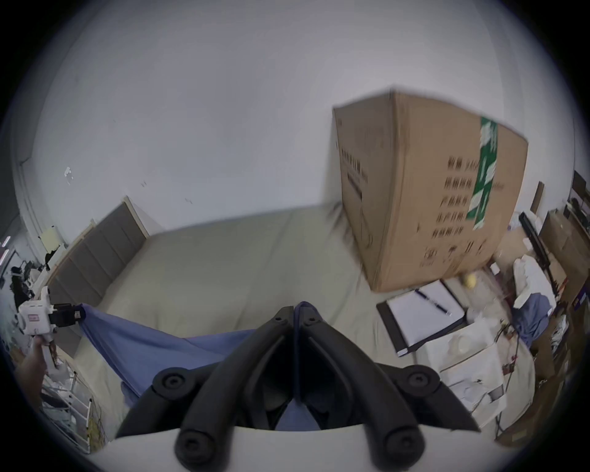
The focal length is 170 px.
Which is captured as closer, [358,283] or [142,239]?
[358,283]

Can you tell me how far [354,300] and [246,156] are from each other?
80.9 centimetres

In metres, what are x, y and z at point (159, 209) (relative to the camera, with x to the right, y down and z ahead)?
(-0.978, -0.192, 1.005)

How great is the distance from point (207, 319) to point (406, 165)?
0.659 m

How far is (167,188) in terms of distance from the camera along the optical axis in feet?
2.997

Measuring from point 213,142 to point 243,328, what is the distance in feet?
2.838

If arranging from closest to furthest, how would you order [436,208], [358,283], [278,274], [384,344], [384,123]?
[384,123]
[436,208]
[384,344]
[358,283]
[278,274]

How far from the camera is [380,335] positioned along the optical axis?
1.199ft

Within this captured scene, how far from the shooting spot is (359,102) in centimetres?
33.5

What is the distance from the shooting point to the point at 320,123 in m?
0.712

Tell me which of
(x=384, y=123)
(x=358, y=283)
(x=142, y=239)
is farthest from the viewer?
(x=142, y=239)

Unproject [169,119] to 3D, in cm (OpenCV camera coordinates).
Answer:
(-69.0, -64.7, 65.6)

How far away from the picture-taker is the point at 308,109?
67.2 cm

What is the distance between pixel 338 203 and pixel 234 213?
0.611 metres

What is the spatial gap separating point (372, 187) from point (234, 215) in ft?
2.763

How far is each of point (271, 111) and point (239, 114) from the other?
0.517 ft

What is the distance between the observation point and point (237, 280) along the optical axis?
0.602 metres

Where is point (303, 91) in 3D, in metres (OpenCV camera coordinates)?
(0.041, -0.660, 0.616)

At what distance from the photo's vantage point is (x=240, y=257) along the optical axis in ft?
2.295

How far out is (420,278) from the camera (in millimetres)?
423

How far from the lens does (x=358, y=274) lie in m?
0.538

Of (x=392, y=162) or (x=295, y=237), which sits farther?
(x=295, y=237)
